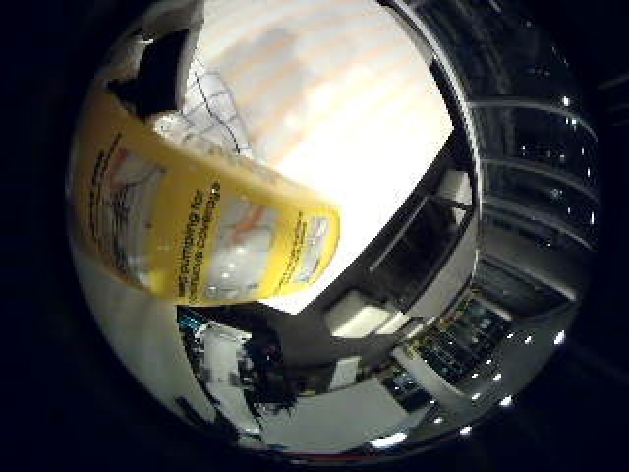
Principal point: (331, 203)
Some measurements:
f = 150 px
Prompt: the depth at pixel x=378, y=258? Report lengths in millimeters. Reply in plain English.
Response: It's about 1318 millimeters away.

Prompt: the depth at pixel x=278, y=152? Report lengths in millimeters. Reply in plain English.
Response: It's about 282 millimeters away.

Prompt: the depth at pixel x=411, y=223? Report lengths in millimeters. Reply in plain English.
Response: It's about 1468 millimeters away.

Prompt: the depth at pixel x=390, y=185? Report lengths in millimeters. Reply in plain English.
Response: It's about 415 millimeters away.

